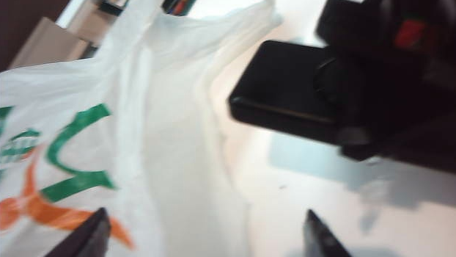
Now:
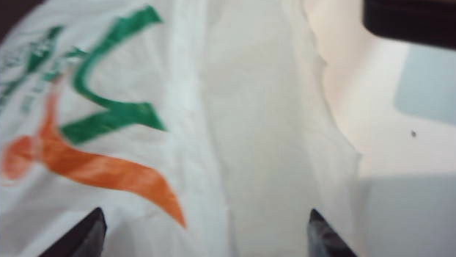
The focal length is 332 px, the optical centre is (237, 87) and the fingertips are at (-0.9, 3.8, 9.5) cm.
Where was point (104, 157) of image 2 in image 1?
[74, 210]
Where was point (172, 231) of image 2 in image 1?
[124, 255]
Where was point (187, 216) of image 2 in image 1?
[135, 244]
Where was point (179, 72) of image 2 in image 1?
[124, 149]
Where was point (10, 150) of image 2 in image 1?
out of view
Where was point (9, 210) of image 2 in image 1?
[5, 251]
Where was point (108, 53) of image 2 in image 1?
[71, 136]
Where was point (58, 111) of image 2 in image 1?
[36, 179]
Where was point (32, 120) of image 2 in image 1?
[14, 185]
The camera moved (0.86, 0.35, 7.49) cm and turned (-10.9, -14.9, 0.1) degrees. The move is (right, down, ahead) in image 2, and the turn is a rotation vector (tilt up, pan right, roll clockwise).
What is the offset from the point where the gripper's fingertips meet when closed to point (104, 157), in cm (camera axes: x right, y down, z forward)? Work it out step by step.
Match in image 1: (74, 210)
Lens distortion: small
With the camera's turn undone = (74, 210) rotated by (10.9, 14.9, -0.1) degrees = (176, 135)
Parallax in x = 176 - 104 = 72 px
Pixels from centre = 176 - 237 = -61 px
Depth = (focal length × move right - pixels from centre × move ahead) / parallax = (332 × 0.86 - (-61) × 7.49) / 72 = (285.52 - (-456.89)) / 72 = 742.41 / 72 = 10.3 cm
Right of the camera = (x - centre x) × depth / focal length = (104 - 237) × 10.3 / 332 = -4.1 cm
Down from the camera = (y - centre y) × depth / focal length = (157 - 87) × 10.3 / 332 = 2.2 cm
Offset = (right, down, depth) - fingertips = (-4.1, 2.2, 10.3) - (-0.9, 3.8, 9.5) = (-3.2, -1.6, 0.8) cm
Between the fingers? maybe
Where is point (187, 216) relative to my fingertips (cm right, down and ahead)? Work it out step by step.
Match in image 1: (135, 244)
Lens distortion: small
With the camera's turn undone = (135, 244) rotated by (10.9, 14.9, -0.1) degrees = (228, 167)
Parallax in y = 167 - 216 = -49 px
Pixels from centre = 167 - 87 = 80 px
Depth = (focal length × move down - pixels from centre × move ahead) / parallax = (332 × 0.35 - 80 × 7.49) / (-49) = (116.2 - 599.2) / (-49) = -483 / (-49) = 9.9 cm
Right of the camera = (x - centre x) × depth / focal length = (187 - 237) × 9.9 / 332 = -1.5 cm
Down from the camera = (y - centre y) × depth / focal length = (216 - 87) × 9.9 / 332 = 3.8 cm
Offset = (right, down, depth) - fingertips = (-1.5, 3.8, 9.9) - (-0.9, 3.8, 9.5) = (-0.6, 0.0, 0.4) cm
Between the fingers? yes
